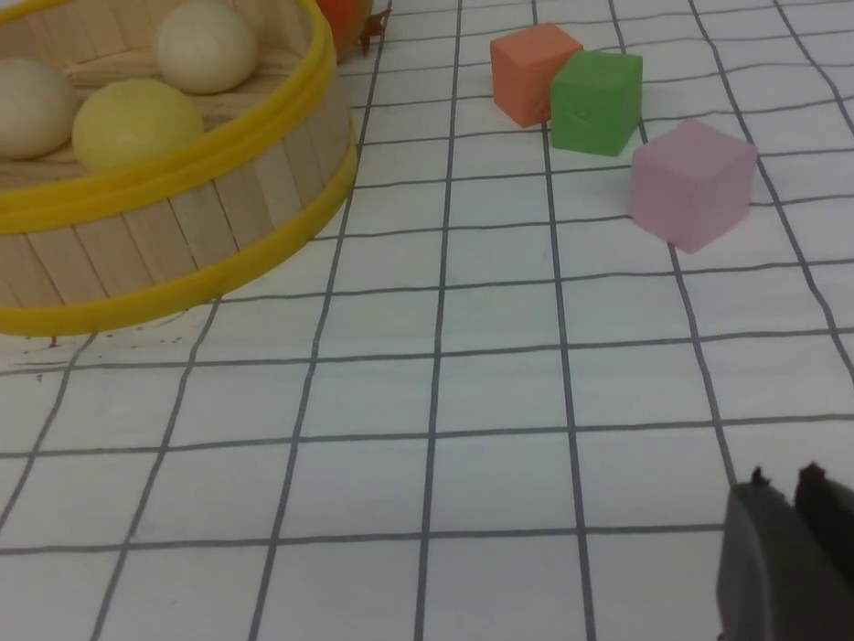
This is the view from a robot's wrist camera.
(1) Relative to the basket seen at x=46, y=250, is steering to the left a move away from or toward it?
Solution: toward
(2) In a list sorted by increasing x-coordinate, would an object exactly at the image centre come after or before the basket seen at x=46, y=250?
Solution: after
